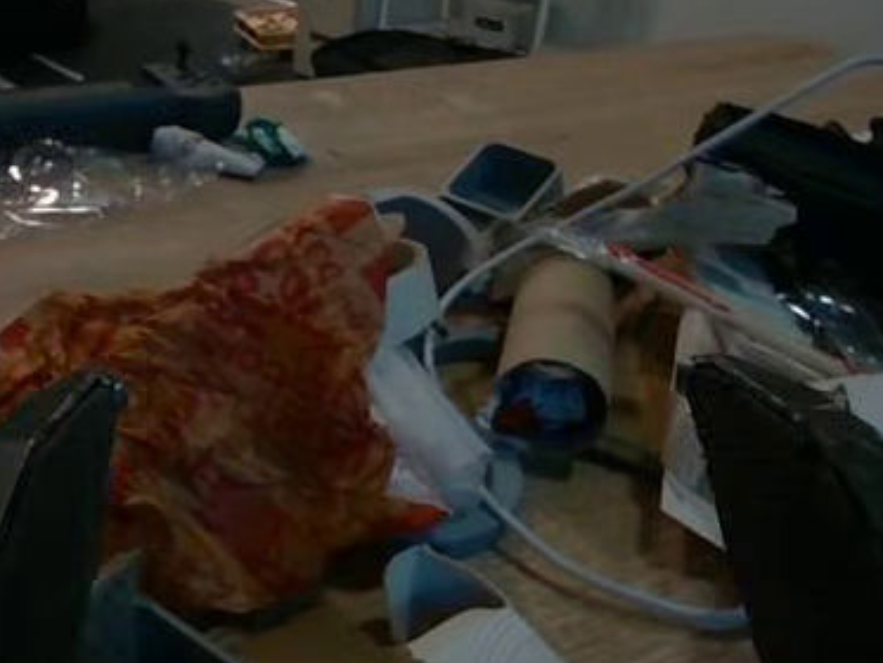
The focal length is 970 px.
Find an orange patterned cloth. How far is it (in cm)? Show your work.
Position in the image: (216, 394)
Edges: (130, 293), (236, 612)
Span in the image = √((236 - 130)² + (612 - 293)²) = 336 px
Real span ≈ 10.2 cm
Depth = focal length · real span / span in the image = 970 · 10.2 / 336 = 29.4 cm
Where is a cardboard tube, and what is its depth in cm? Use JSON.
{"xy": [555, 346], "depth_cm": 32.6}
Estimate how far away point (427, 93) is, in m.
0.70
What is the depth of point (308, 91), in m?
0.70
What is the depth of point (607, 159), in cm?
59.4
